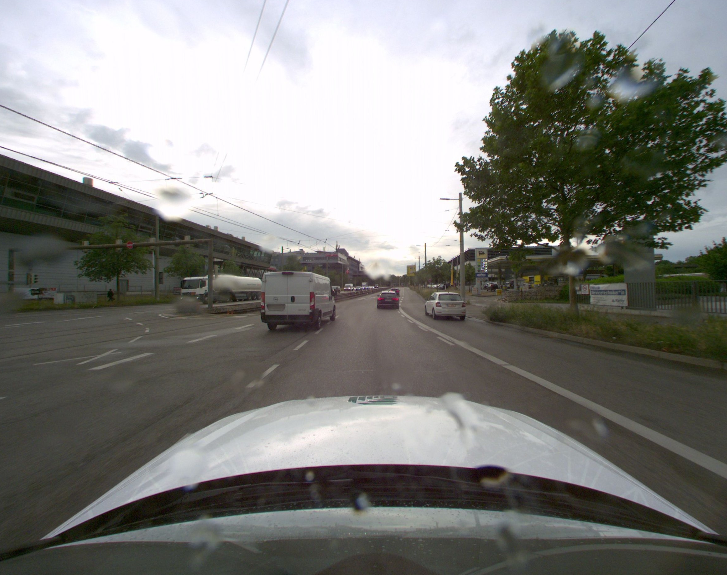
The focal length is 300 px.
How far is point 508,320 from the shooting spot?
1353cm

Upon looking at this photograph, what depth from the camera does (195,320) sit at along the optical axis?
17.6 m

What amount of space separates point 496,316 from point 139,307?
39.5 m

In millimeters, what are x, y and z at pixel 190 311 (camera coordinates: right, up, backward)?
(-11544, -1565, -20351)

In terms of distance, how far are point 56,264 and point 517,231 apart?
2301 inches

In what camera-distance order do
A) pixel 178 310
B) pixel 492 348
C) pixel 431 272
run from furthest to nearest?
pixel 431 272 > pixel 178 310 > pixel 492 348

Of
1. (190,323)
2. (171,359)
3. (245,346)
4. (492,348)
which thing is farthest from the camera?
(190,323)

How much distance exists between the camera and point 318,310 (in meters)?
10.5

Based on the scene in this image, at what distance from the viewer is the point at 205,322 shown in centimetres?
1588

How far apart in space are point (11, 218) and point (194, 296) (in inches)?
910

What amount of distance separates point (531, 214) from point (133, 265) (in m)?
40.8

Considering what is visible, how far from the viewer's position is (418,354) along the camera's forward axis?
7.27 meters

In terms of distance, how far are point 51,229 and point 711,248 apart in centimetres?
9296

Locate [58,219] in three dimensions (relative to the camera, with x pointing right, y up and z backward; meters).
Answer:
(-39.08, 8.59, -39.10)

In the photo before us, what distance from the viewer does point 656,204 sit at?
375 inches

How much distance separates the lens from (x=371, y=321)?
15.4m

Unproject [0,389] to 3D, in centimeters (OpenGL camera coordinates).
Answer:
(-604, -166, -514)

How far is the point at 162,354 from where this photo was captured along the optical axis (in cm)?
762

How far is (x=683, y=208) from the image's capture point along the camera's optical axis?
34.9 ft

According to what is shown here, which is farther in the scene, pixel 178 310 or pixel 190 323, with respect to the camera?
pixel 178 310

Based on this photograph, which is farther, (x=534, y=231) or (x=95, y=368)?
(x=534, y=231)

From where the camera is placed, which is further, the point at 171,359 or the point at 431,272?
the point at 431,272

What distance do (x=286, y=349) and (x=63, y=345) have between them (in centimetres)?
777
